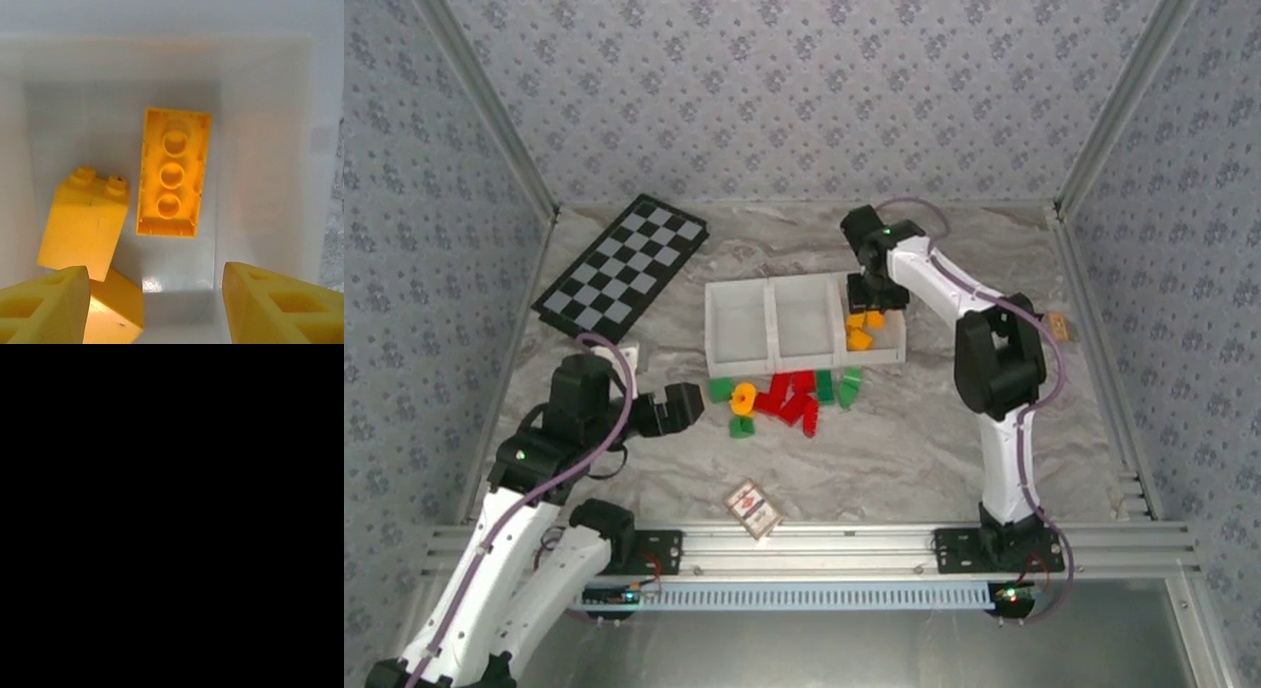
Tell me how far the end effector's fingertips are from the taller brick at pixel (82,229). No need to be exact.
It measures 4 cm.
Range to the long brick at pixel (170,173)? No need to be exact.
Roughly 14 cm from the viewpoint.
